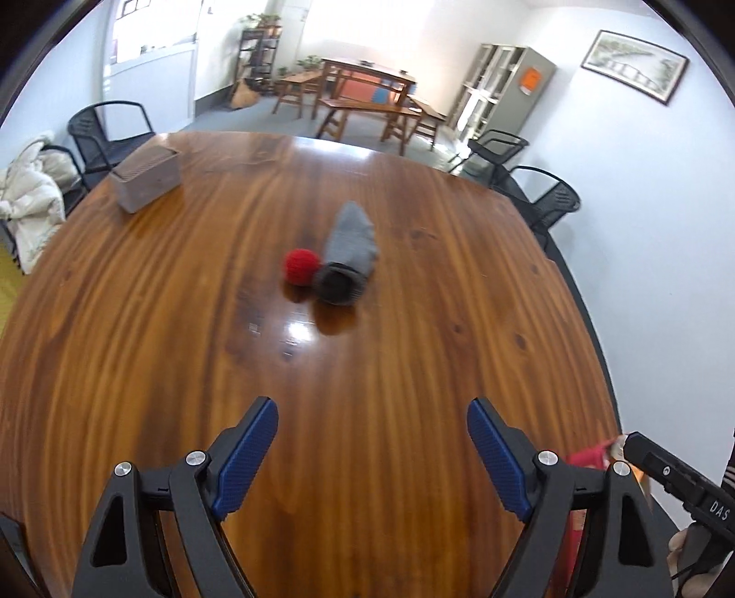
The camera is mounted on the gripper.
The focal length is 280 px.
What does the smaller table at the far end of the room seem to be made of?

It seems to be made of wood.

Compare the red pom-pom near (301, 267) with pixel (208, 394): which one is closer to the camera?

Pixel (208, 394)

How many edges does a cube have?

Twelve

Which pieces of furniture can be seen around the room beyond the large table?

There are black chairs, a smaller table with benches, a shelf with plants and a grey cabinet.

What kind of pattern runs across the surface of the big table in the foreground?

Streaky wood grain

